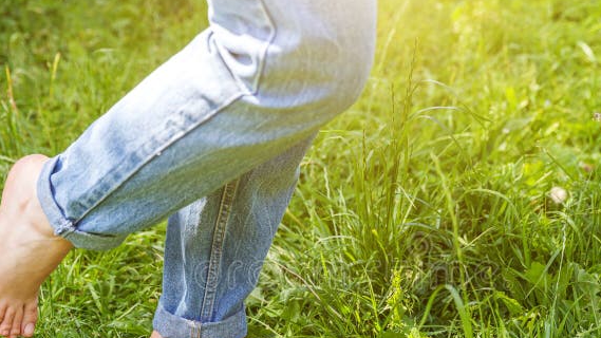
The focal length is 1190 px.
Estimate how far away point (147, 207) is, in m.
1.33
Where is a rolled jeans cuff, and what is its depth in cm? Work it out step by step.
Position in the image: (201, 329)
Endpoints: (152, 324), (247, 333)
Size in the image = √((247 − 152)² + (333 − 324)²) = 95 px
Actual size ≈ 12.5 cm
Distance = focal length × actual size ÷ size in the image = 1190 × 12.5 ÷ 95 = 156.6 cm
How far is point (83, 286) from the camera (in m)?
1.76
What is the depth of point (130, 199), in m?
1.32
